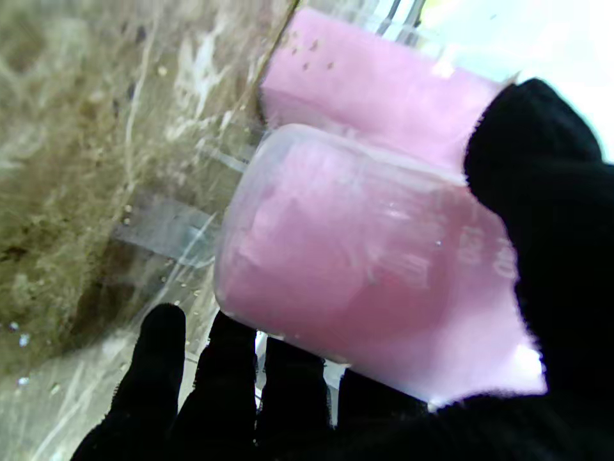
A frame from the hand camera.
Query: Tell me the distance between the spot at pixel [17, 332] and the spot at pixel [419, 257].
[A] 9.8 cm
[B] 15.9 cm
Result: A
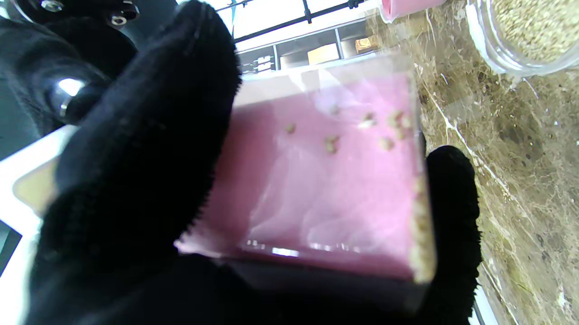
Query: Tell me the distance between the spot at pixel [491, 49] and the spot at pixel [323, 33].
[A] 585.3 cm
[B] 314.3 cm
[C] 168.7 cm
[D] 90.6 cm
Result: D
